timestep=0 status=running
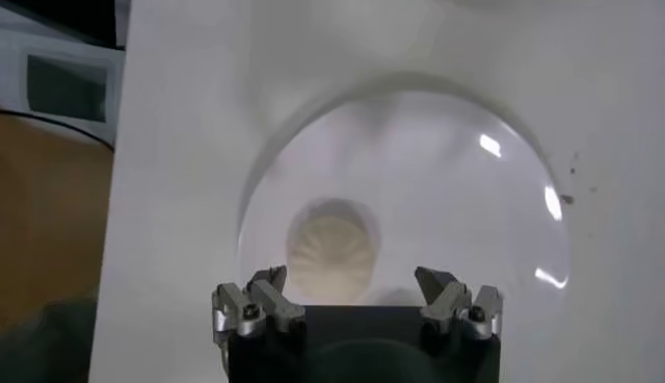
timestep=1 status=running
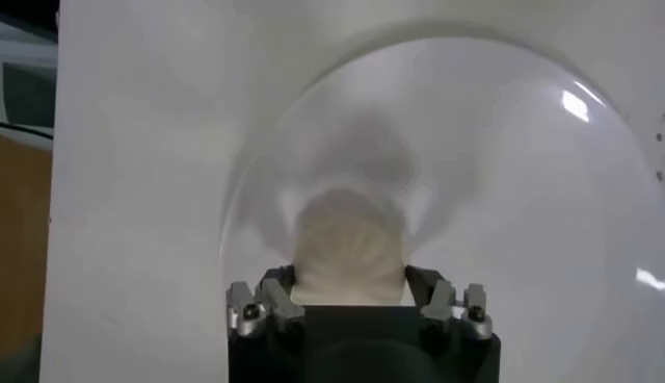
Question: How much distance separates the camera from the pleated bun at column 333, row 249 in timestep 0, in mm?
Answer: About 322 millimeters from the camera.

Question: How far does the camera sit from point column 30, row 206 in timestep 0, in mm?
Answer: That's 988 millimeters.

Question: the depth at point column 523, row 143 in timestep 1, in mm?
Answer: Roughly 250 millimeters.

